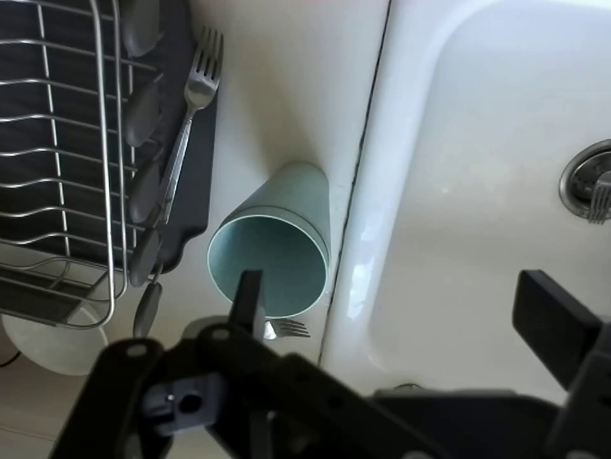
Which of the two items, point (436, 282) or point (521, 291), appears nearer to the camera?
point (521, 291)

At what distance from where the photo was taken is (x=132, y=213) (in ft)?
1.215

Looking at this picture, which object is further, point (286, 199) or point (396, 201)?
point (396, 201)

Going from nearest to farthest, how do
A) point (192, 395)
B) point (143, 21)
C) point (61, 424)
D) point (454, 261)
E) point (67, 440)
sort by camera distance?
point (67, 440)
point (192, 395)
point (143, 21)
point (61, 424)
point (454, 261)

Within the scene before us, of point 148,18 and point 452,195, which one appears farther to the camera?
point 452,195

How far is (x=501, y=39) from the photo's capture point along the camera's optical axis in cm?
54.5

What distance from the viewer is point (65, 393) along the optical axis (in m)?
0.620

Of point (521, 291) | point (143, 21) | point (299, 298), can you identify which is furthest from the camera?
point (299, 298)

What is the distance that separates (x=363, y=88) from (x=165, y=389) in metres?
0.353

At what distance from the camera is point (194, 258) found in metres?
0.516

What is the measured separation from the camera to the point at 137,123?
1.124 ft

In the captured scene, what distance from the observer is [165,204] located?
0.449 m

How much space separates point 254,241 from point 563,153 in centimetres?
44.6

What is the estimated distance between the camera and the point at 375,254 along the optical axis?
0.476m

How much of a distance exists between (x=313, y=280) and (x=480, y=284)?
42.8cm

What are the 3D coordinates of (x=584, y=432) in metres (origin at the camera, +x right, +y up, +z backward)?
(0.045, -0.033, -0.075)

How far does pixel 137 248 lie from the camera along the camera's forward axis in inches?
14.56

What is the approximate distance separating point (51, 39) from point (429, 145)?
43.8 cm

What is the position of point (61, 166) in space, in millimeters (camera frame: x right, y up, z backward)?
(-228, 58, -436)

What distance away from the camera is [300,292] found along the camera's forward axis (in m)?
0.360

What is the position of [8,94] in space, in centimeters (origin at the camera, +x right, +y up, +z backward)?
(-25.4, 11.5, -40.0)

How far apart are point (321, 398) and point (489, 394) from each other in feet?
0.122

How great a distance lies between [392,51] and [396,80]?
23mm
